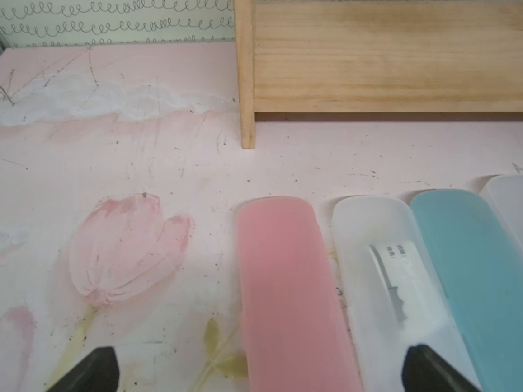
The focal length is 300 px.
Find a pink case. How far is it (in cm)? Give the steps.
Pixel: (283, 303)
Edge pixels: (242, 341), (347, 330)
Size in the image = √((347 - 242)² + (341 - 330)²) = 106 px
True size ≈ 8.0 cm
Depth = focal length × true size / size in the image = 300 × 8.0 / 106 = 22.6 cm
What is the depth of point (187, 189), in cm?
31.9
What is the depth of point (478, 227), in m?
0.28
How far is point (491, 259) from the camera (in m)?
0.26
